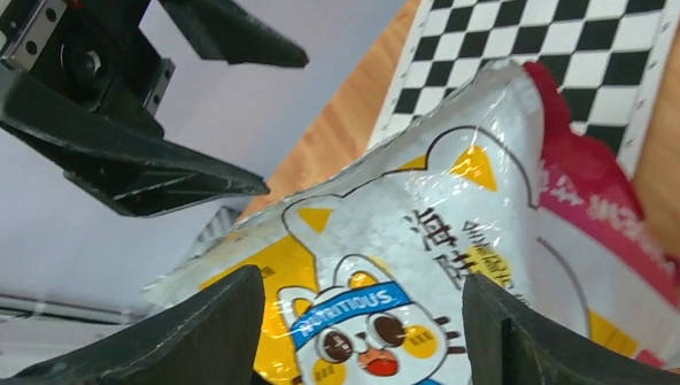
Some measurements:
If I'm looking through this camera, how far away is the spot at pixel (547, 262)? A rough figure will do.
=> 24 centimeters
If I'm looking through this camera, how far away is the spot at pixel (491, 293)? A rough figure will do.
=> 11 centimeters
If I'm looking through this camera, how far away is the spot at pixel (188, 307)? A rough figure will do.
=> 11 centimeters
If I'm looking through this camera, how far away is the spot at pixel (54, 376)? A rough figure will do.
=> 7 centimeters
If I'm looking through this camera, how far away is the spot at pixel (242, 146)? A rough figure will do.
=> 81 centimeters
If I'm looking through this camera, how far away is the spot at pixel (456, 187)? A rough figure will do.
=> 22 centimeters
